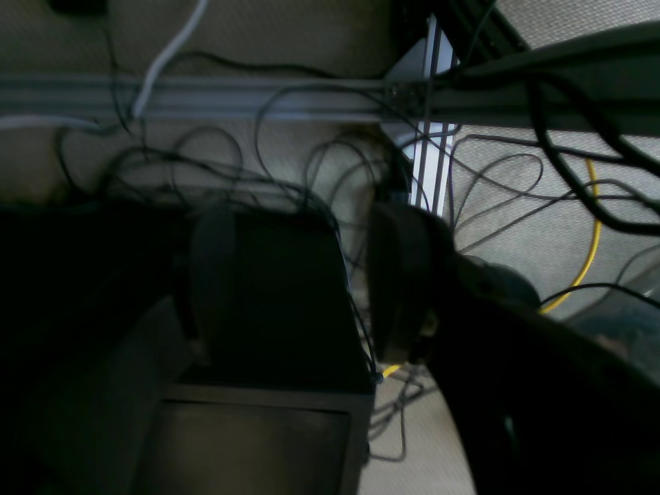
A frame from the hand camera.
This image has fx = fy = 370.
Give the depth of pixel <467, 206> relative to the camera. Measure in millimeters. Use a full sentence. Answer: From the viewpoint of this photo, pixel <467, 206> is 703 mm away.
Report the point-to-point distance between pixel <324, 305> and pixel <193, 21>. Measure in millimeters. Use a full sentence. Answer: The vector from pixel <324, 305> to pixel <193, 21> has a length of 489 mm.
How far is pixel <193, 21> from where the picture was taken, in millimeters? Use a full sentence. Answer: From where the picture was taken, pixel <193, 21> is about 556 mm away.
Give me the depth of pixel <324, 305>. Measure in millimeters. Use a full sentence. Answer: In this image, the depth of pixel <324, 305> is roughly 351 mm.
